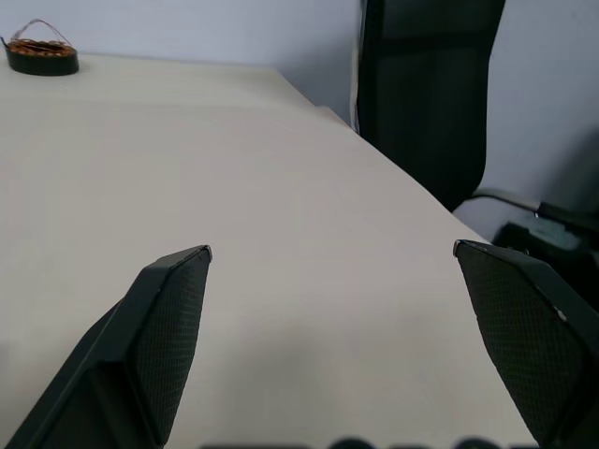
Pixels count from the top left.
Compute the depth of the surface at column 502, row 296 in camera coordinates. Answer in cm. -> Depth: 8.1 cm.
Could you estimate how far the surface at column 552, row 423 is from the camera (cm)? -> 6.7 cm or so.
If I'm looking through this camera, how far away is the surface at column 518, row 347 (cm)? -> Approximately 7.7 cm.
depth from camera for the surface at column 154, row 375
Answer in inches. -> I'd estimate 2.7 in.
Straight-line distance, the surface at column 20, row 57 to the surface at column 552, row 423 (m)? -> Close to 0.590 m.
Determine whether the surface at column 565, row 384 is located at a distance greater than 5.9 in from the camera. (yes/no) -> no
